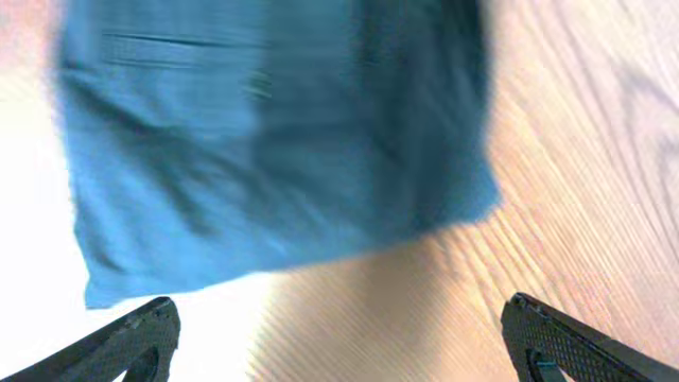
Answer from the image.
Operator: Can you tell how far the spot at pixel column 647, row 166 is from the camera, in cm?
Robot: about 34.4cm
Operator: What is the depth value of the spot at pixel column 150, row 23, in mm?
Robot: about 218mm
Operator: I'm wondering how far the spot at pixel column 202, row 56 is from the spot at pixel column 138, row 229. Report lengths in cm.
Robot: about 12.3cm
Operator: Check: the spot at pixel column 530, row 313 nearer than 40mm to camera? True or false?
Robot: false
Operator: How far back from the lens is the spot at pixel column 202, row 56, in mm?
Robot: about 229mm
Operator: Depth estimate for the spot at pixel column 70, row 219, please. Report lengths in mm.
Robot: about 219mm
